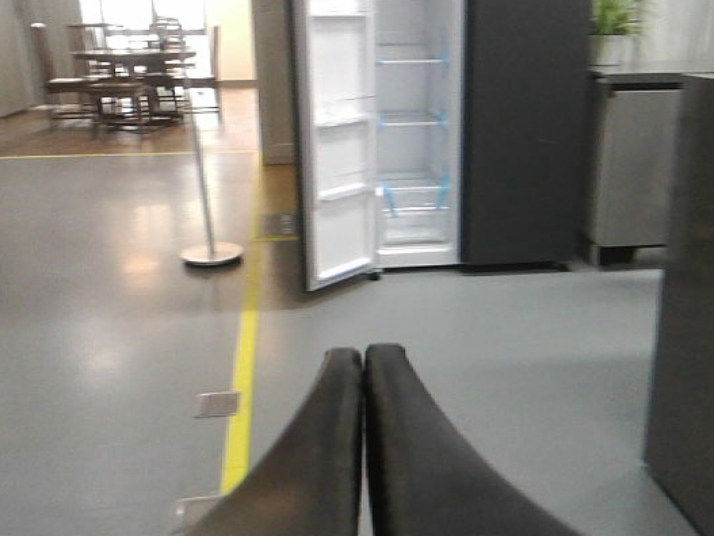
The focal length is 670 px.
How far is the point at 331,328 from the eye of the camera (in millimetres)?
2297

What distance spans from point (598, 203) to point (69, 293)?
216.0cm

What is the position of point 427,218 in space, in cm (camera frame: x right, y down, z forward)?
(29.0, -20.6, 276.6)

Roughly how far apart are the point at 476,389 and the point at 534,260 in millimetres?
1020

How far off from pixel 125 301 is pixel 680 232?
6.450 ft

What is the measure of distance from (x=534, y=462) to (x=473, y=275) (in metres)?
1.23

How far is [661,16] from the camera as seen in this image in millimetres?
3334

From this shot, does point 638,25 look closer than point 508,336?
No

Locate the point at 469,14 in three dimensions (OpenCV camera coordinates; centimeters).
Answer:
(41.2, -93.5, 241.4)

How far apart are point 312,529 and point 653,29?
12.529ft

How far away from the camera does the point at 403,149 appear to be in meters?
3.05

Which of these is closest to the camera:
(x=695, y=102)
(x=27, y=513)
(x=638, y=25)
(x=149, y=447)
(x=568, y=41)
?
(x=695, y=102)

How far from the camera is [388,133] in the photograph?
3009mm

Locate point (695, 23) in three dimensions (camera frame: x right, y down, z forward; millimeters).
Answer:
(1730, -1251, 3369)

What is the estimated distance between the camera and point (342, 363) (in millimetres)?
110

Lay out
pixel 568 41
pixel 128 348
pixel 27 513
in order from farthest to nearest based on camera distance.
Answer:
1. pixel 568 41
2. pixel 128 348
3. pixel 27 513

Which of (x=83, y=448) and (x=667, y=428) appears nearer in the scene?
(x=667, y=428)

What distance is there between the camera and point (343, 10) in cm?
224.6

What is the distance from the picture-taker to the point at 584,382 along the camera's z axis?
193.0 centimetres

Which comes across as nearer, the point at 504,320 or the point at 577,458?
the point at 577,458

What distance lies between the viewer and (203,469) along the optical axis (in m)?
1.59

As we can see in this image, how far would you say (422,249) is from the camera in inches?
109.71

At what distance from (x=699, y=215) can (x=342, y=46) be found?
139.9 cm
